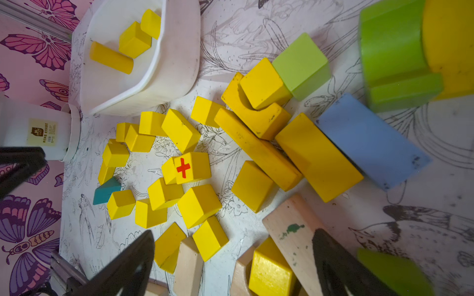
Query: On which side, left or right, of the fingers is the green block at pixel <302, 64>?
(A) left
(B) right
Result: B
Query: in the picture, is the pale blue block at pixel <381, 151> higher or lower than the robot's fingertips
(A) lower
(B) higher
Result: B
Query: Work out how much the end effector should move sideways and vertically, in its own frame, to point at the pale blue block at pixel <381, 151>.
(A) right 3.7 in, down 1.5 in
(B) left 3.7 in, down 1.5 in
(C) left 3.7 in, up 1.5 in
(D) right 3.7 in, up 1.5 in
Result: D
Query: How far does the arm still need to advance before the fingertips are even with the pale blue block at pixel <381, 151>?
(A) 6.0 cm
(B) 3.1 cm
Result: B
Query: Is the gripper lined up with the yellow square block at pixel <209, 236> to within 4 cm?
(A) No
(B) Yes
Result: A
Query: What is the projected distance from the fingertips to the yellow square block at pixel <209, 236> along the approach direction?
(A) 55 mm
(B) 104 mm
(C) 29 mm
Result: A
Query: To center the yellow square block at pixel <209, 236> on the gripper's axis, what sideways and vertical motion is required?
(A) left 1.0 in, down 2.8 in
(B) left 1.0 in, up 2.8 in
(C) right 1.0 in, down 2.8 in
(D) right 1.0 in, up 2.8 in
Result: A
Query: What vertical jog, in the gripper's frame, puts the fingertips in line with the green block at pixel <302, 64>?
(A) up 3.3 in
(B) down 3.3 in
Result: A
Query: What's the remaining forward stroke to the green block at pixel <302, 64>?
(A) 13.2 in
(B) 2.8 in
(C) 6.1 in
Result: B
